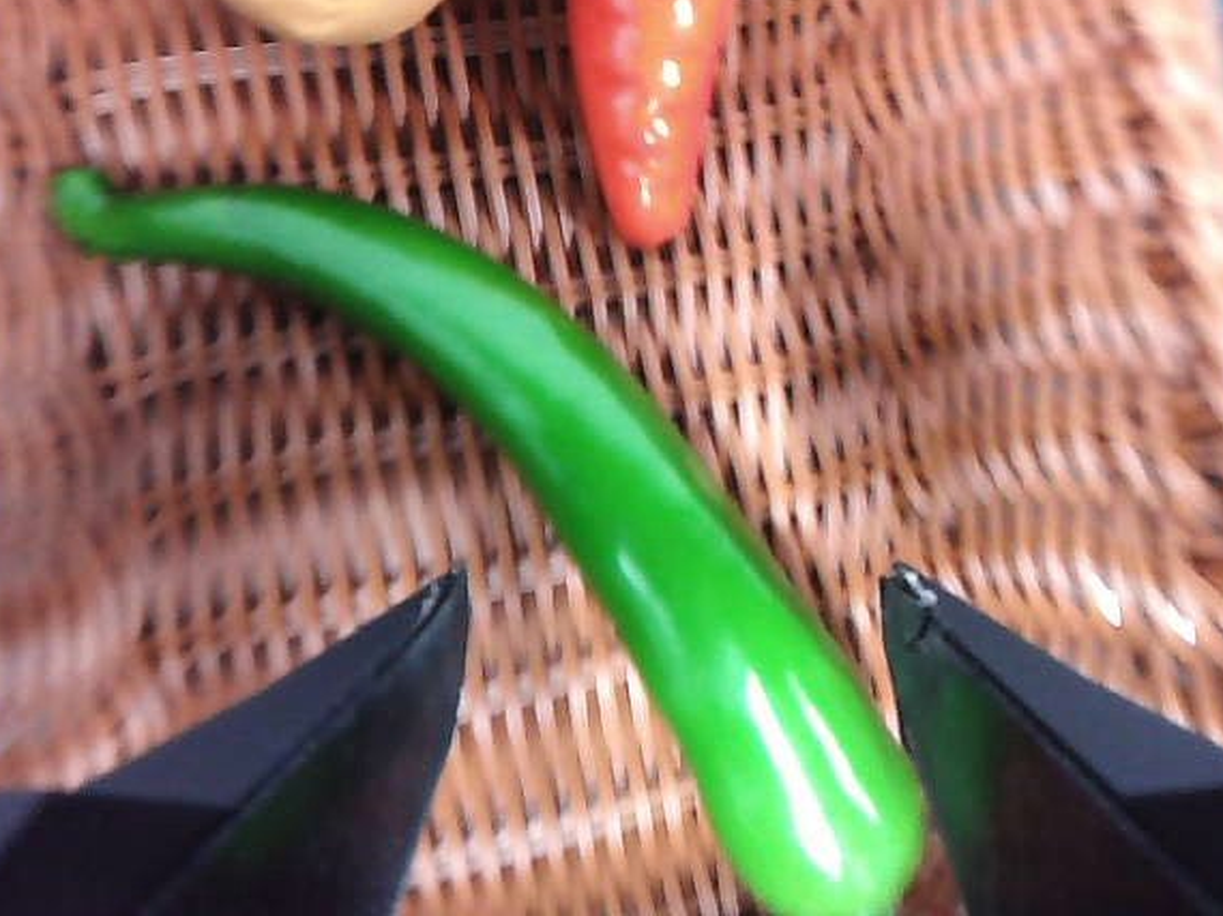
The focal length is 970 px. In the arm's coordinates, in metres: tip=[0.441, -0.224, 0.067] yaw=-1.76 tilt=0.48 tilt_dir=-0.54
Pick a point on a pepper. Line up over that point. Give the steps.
Pepper: at (601, 509)
Spot straight below the gripper: (669, 593)
Error right in the picture ≈ -0.009 m
Error up in the picture ≈ 0.011 m
Picture right, in the arm's axes = (cos(yaw), sin(yaw)) = (cos(-1.76), sin(-1.76)) = (-0.188, -0.982)
Picture up, in the arm's axes = (-sin(yaw), cos(yaw)) = (0.982, -0.188)
Move = error right * picture right + error up * picture up = -0.009 * (-0.188, -0.982) + 0.011 * (0.982, -0.188) = (0.012, 0.007) m
New position = tip + move = (0.441, -0.224) + (0.012, 0.007) = (0.453, -0.217) m
Distance to move = sqrt(0.012^2 + 0.007^2) = 0.014 m
Lined up before the move (within 0.02 m)? 0.014 < 0.02, so yes
